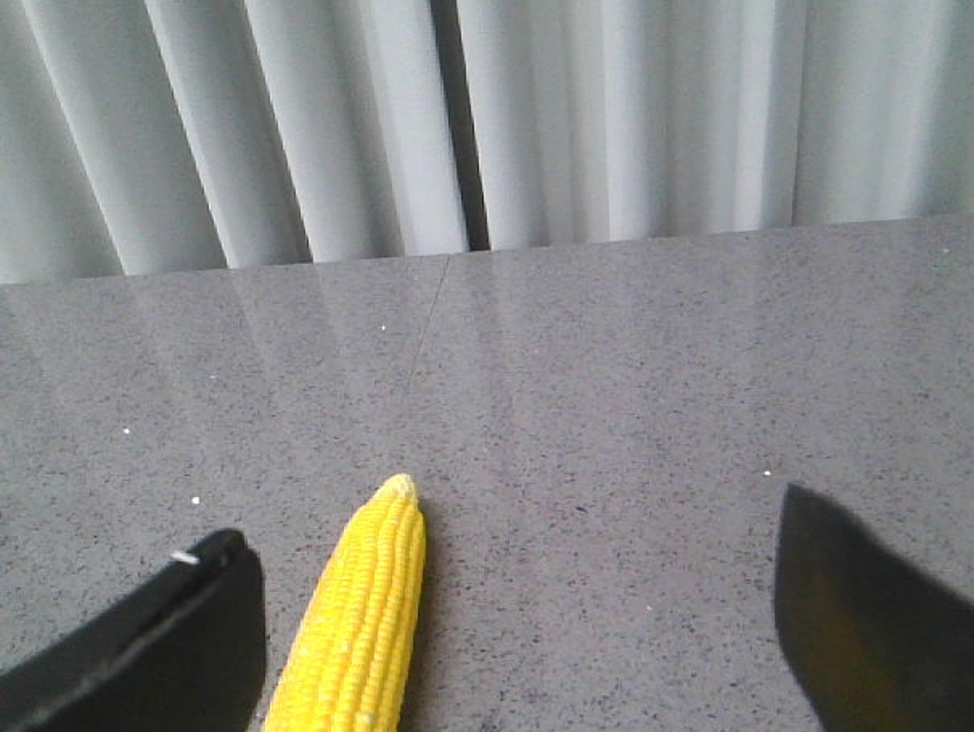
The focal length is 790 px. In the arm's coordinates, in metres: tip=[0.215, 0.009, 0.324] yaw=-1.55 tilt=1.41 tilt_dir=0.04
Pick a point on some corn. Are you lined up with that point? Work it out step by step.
Corn: pixel (333, 715)
Where the gripper would land if lowered straight down: below the picture
Error right in the picture ~ -0.093 m
Error up in the picture ~ 0.105 m
Picture right, in the arm's axes = (cos(yaw), sin(yaw)) = (cos(-1.55), sin(-1.55)) = (0.021, -1.000)
Picture up, in the arm's axes = (-sin(yaw), cos(yaw)) = (1.000, 0.021)
Move = error right * picture right + error up * picture up = -0.093 * (0.021, -1.000) + 0.105 * (1.000, 0.021) = (0.103, 0.095) m
New position = tip + move = (0.215, 0.009) + (0.103, 0.095) = (0.318, 0.104) m
Distance to move = sqrt(0.103**2 + 0.095**2) = 0.140 m
Lined up (within 0.02 m)? 0.140 >= 0.02, so no
